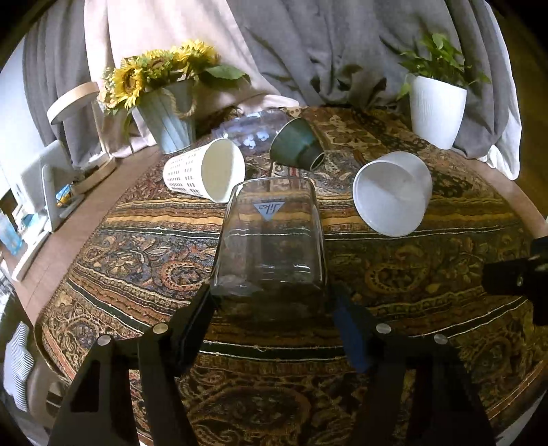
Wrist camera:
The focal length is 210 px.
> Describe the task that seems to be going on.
The gripper seems to be picking up or moving a clear container on a table with several cups lying on their sides.
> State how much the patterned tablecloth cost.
Can't tell from the photo.
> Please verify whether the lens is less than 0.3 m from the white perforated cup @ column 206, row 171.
yep
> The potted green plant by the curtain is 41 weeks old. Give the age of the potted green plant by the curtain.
41 weeks
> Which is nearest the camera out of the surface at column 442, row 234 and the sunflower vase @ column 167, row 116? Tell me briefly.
Looks like the surface at column 442, row 234.
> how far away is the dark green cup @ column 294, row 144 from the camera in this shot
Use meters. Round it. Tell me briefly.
I'd say 0.24 m.
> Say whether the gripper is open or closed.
Partly open, around a clear object.
